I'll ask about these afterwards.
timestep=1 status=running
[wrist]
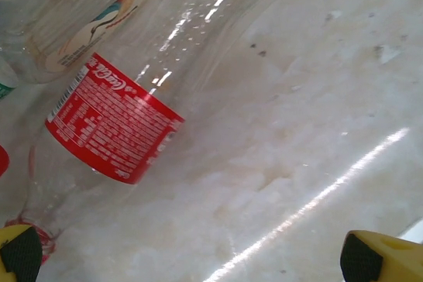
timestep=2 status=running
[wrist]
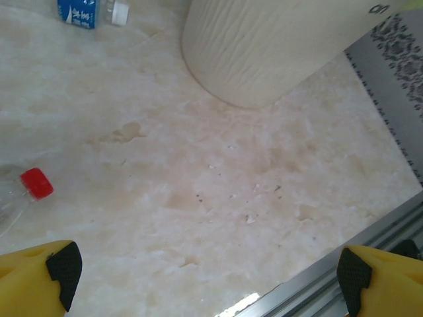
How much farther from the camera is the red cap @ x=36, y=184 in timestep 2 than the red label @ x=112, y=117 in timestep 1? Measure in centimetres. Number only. 11.4
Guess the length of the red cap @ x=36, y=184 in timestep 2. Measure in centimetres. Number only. 3.1
